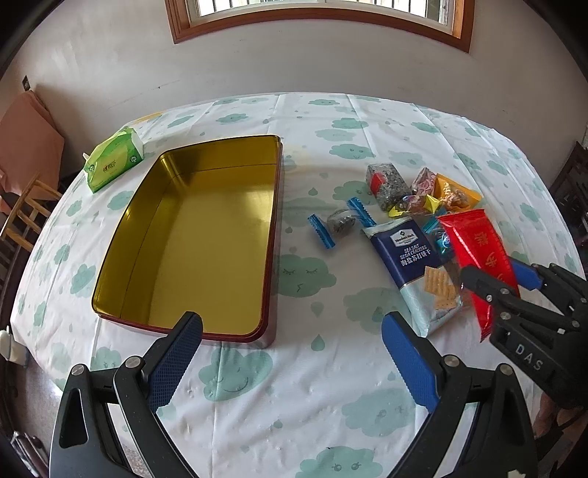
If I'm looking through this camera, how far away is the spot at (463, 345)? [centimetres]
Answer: The depth of the spot at (463, 345) is 15.7 centimetres.
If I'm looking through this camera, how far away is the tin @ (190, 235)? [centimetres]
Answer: The depth of the tin @ (190, 235) is 24.4 centimetres.
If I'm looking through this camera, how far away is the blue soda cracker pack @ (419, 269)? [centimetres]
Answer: The depth of the blue soda cracker pack @ (419, 269) is 18.7 centimetres.
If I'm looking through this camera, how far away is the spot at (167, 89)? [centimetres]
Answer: The depth of the spot at (167, 89) is 93.5 centimetres.
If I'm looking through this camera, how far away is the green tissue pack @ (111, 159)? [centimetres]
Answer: The depth of the green tissue pack @ (111, 159) is 30.5 centimetres.
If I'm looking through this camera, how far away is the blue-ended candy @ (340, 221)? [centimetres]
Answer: The depth of the blue-ended candy @ (340, 221) is 21.7 centimetres.
